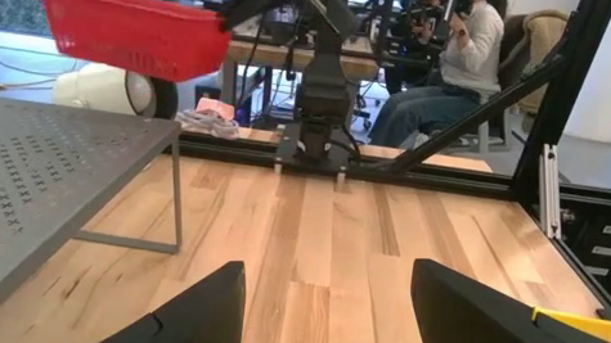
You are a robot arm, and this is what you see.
- In which direction and by how much should the end effector translate sideways to align with the red basket at x=140, y=34 in centimetres?
- 14.6 cm left
- Compute the distance along the gripper's forward axis from the finger tips to the red basket at x=140, y=34. Measure in centimetres.
- 29.1 cm
